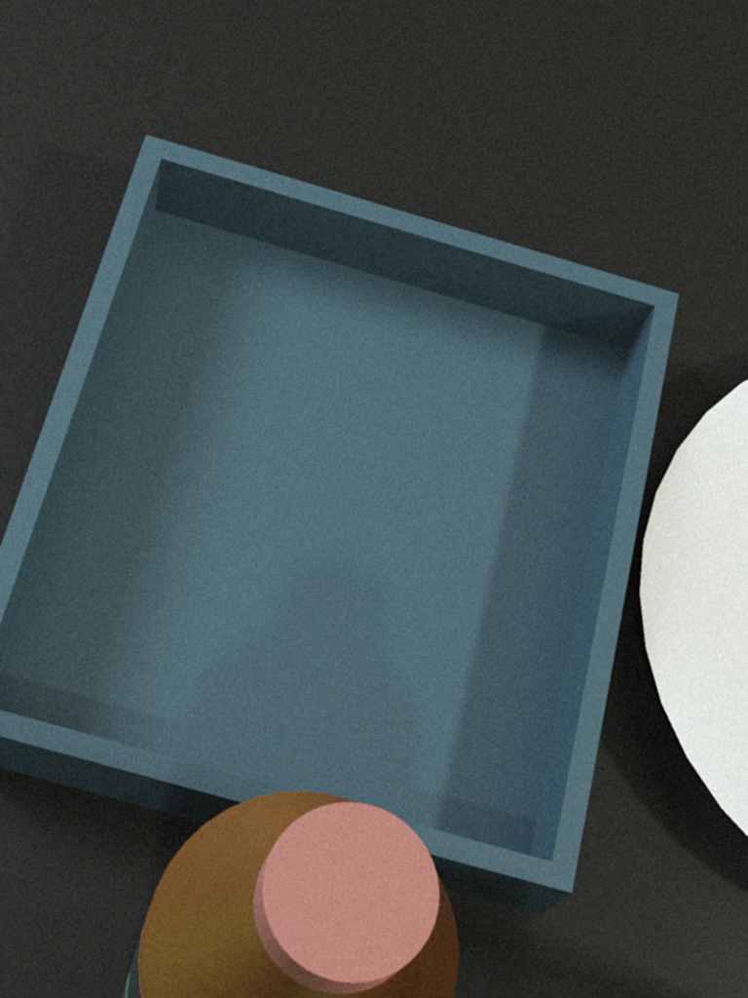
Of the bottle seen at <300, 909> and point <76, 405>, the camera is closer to the bottle seen at <300, 909>.
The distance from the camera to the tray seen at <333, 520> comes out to 52.2 cm.
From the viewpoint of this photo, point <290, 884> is 29.1 cm away.
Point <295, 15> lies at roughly 59.8 cm from the camera.
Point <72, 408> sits 49.0 cm from the camera.
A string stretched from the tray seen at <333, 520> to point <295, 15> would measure 18.9 cm.
